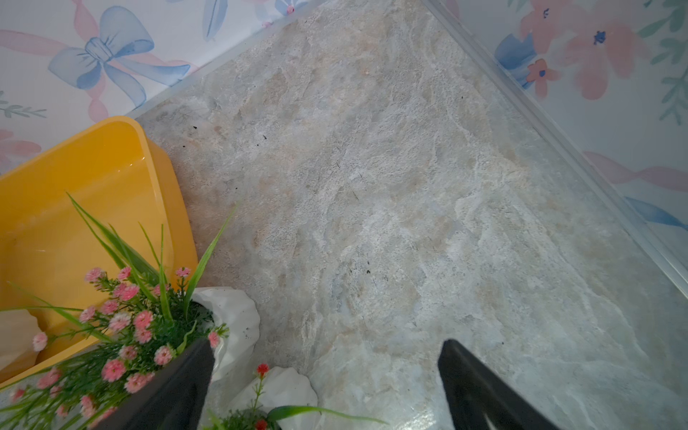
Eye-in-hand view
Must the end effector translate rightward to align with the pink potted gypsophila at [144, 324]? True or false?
False.

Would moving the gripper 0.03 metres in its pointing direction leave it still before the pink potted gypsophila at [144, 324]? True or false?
True.

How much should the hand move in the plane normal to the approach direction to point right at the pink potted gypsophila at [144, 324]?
0.125 metres to the left, 0.046 metres down.

